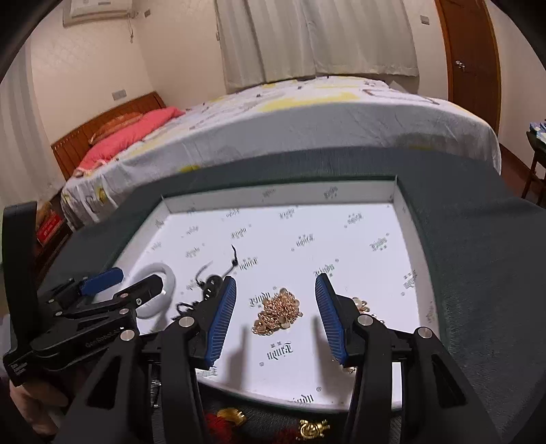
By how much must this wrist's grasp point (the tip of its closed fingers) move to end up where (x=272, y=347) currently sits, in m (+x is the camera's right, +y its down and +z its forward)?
(-0.004, 0.048, 0.005)

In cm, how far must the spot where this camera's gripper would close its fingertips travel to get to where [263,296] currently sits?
4.5

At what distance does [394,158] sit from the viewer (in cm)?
31.7

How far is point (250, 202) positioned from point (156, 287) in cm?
15.3

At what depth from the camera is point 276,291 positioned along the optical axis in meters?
0.170

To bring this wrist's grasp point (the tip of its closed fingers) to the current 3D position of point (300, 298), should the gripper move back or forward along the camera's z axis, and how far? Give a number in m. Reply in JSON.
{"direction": "forward", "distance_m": 0.031}

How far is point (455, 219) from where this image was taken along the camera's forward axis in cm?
17.2

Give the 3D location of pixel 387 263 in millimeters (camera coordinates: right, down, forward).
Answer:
(96, 30, 162)

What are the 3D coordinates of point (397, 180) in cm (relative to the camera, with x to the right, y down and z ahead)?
(12.9, -5.2, 19.1)

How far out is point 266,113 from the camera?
1.363 feet

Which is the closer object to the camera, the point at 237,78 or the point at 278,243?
the point at 278,243

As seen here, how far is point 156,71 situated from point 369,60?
2059 millimetres

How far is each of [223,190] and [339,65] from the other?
5.458ft

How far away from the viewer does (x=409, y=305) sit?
0.128 metres

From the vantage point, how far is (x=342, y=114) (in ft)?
1.214

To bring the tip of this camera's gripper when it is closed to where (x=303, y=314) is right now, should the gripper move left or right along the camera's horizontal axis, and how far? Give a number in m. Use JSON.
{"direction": "right", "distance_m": 0.019}

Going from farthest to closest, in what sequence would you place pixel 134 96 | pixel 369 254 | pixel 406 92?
pixel 134 96
pixel 406 92
pixel 369 254

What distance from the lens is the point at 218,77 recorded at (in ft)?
4.977

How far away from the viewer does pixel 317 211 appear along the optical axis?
23.1cm

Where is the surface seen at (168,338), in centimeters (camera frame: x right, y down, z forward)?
(-3.8, 3.8, 5.9)

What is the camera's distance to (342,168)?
32.3 centimetres

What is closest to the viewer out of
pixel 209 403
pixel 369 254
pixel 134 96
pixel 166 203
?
pixel 209 403

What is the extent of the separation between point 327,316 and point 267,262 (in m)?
0.114

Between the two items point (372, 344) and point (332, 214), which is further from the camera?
point (332, 214)

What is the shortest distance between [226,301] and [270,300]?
76 millimetres

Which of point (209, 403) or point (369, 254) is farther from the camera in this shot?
point (369, 254)

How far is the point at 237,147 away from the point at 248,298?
1.278 ft
